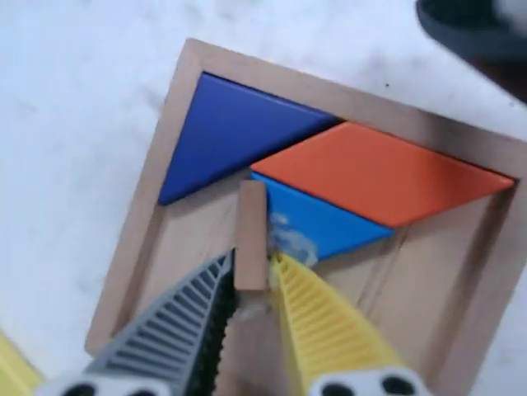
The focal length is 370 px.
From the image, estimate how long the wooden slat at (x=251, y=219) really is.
Around 3cm.
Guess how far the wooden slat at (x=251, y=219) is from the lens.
Around 11cm.
